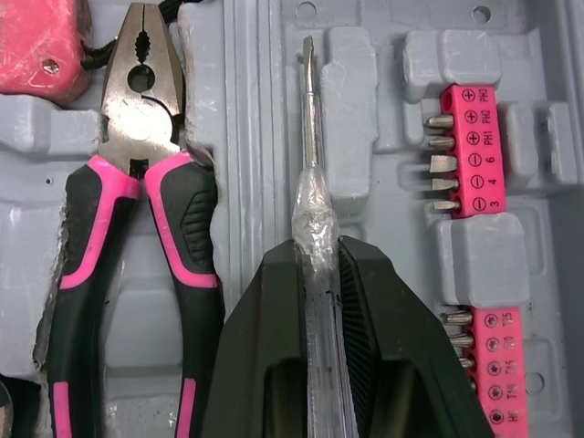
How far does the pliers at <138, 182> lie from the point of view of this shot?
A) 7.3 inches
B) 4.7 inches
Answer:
B
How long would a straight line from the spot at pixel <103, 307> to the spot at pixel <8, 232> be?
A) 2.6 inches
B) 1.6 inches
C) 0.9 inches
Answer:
B
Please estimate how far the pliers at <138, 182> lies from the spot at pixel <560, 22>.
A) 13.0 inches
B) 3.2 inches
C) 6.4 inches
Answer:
C
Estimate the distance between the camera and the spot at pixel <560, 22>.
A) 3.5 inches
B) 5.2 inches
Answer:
B
